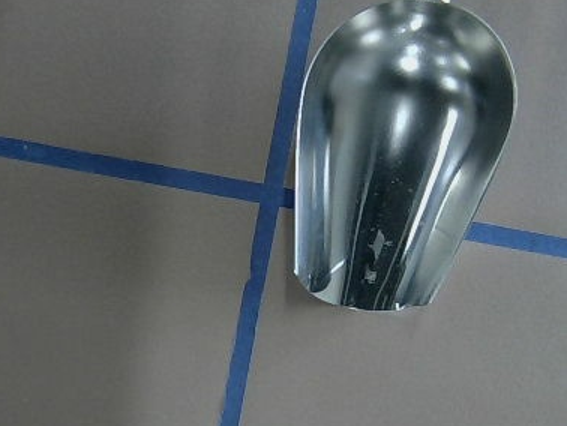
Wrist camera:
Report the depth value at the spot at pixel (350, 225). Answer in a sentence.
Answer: The depth of the spot at pixel (350, 225) is 335 mm.
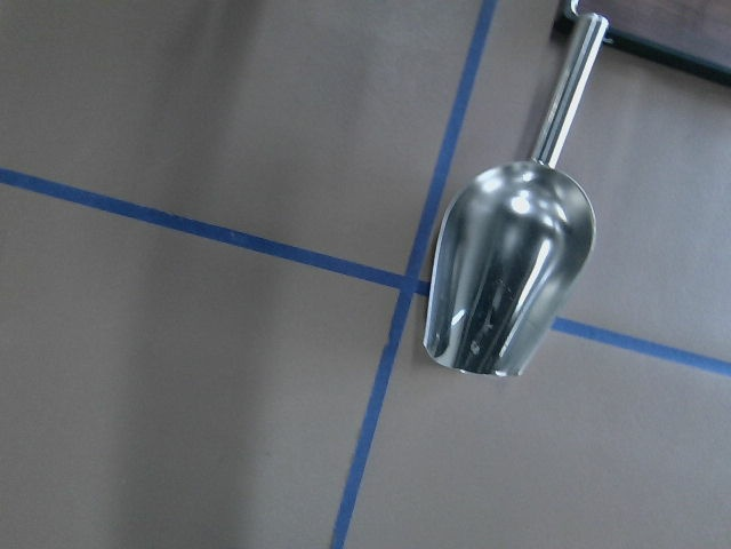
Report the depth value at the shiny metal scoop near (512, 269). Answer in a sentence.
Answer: The depth of the shiny metal scoop near (512, 269) is 343 mm.
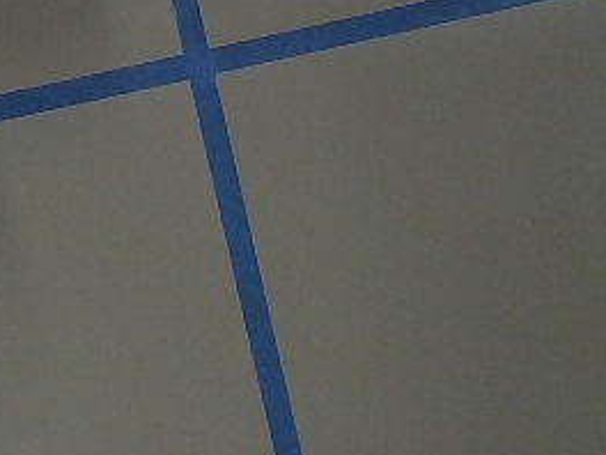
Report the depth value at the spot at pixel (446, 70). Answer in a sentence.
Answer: The depth of the spot at pixel (446, 70) is 416 mm.
